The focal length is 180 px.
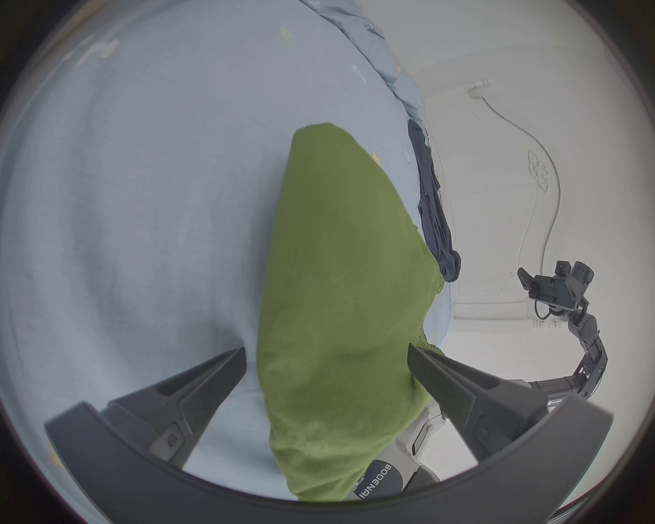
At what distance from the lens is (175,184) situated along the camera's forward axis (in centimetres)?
6.6

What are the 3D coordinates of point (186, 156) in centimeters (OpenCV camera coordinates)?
(-7.4, -5.6, 6.9)

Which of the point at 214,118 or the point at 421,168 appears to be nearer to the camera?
the point at 214,118

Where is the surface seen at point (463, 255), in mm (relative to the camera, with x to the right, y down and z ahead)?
(662, -35, 727)

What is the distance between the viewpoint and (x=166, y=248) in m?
0.063

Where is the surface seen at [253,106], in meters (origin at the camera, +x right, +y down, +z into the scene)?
(-0.054, -0.114, 0.097)

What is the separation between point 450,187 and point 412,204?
0.680 meters

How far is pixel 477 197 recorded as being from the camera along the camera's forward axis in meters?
0.679

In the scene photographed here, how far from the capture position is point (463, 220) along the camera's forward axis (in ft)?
2.396

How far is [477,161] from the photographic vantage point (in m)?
0.662

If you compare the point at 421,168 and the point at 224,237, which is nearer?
the point at 224,237

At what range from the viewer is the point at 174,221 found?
6.6 cm

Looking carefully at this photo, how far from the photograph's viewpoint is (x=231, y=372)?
6.8 centimetres

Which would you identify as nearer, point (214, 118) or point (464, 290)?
point (214, 118)

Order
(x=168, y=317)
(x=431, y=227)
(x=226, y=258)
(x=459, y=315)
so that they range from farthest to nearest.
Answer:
(x=459, y=315) > (x=431, y=227) > (x=226, y=258) > (x=168, y=317)

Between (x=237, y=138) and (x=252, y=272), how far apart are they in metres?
0.086

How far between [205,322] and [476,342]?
1044 mm

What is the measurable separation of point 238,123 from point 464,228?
3.187 ft

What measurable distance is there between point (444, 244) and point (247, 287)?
1.799 ft

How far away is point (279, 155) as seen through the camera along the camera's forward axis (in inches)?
4.49

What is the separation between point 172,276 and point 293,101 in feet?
0.555

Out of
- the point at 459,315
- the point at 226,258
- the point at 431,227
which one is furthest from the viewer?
the point at 459,315

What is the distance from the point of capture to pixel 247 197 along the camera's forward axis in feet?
0.313
